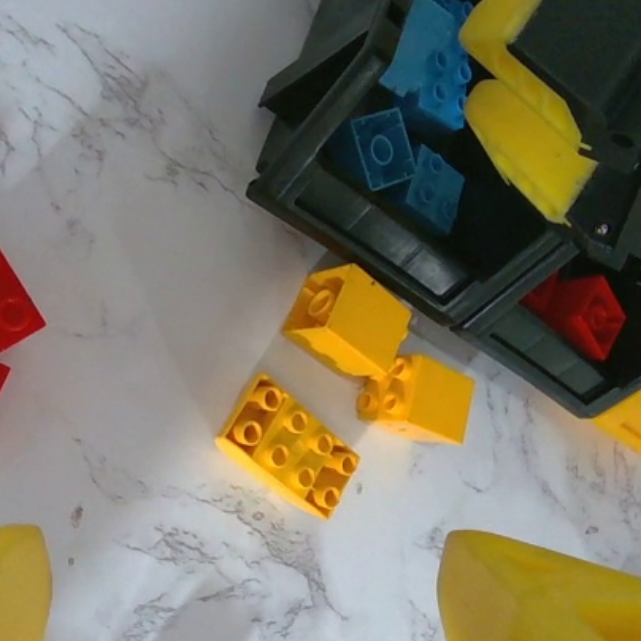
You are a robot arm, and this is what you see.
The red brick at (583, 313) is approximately forty-two millimetres in width.
